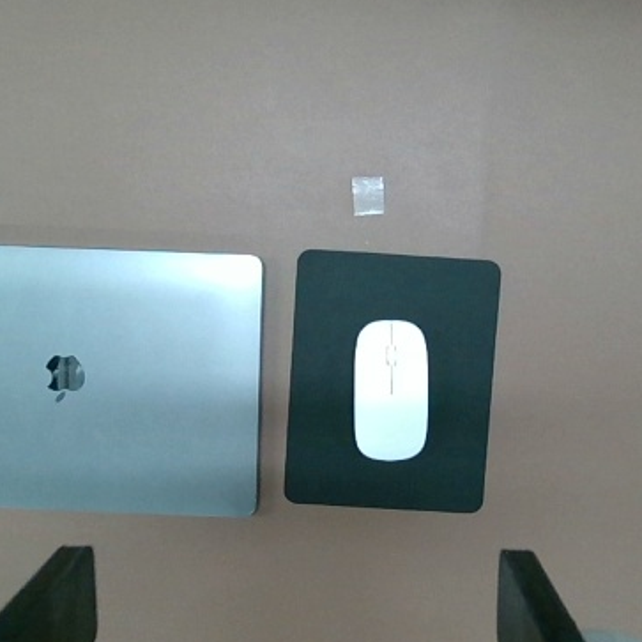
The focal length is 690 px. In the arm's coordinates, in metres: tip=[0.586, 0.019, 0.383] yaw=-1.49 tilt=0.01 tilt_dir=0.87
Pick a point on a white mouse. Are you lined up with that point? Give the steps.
White mouse: pixel (389, 405)
Where the gripper would land: (332, 345)
Gap right in the image ≈ 0.045 m
Gap up in the image ≈ -0.049 m
Image right, in the arm's axes = (cos(yaw), sin(yaw)) = (cos(-1.49), sin(-1.49)) = (0.081, -0.997)
Image up, in the arm's axes = (-sin(yaw), cos(yaw)) = (0.997, 0.081)
Move = gap right · image right + gap up · image up = 0.045 · (0.081, -0.997) + (-0.049) · (0.997, 0.081) = (-0.045, -0.049) m
New position = tip + move = (0.586, 0.019) + (-0.045, -0.049) = (0.541, -0.030) m
Length of the move = √((-0.045)² + (-0.049)²) = 0.067 m
Lined up (within 0.02 m)? 0.067 ≥ 0.02, so no
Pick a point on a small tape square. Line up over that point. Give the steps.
Small tape square: pixel (365, 184)
Where the gripper would land: (332, 345)
Gap right in the image ≈ 0.029 m
Gap up in the image ≈ 0.126 m
Image right, in the arm's axes = (cos(yaw), sin(yaw)) = (cos(-1.49), sin(-1.49)) = (0.081, -0.997)
Image up, in the arm's axes = (-sin(yaw), cos(yaw)) = (0.997, 0.081)
Move = gap right · image right + gap up · image up = 0.029 · (0.081, -0.997) + 0.126 · (0.997, 0.081) = (0.128, -0.019) m
New position = tip + move = (0.586, 0.019) + (0.128, -0.019) = (0.714, 0.000) m
Length of the move = √(0.128² + (-0.019)²) = 0.129 m
Lined up to begin with (within 0.02 m)? 0.129 ≥ 0.02, so no
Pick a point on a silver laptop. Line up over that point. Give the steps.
Silver laptop: pixel (82, 379)
Where the gripper would land: (332, 345)
Gap right in the image ≈ -0.195 m
Gap up in the image ≈ -0.021 m
Image right, in the arm's axes = (cos(yaw), sin(yaw)) = (cos(-1.49), sin(-1.49)) = (0.081, -0.997)
Image up, in the arm's axes = (-sin(yaw), cos(yaw)) = (0.997, 0.081)
Move = gap right · image right + gap up · image up = -0.195 · (0.081, -0.997) + (-0.021) · (0.997, 0.081) = (-0.037, 0.193) m
New position = tip + move = (0.586, 0.019) + (-0.037, 0.193) = (0.549, 0.212) m
Length of the move = √((-0.037)² + 0.193²) = 0.197 m
Lined up to begin with (within 0.02 m)? 0.197 ≥ 0.02, so no
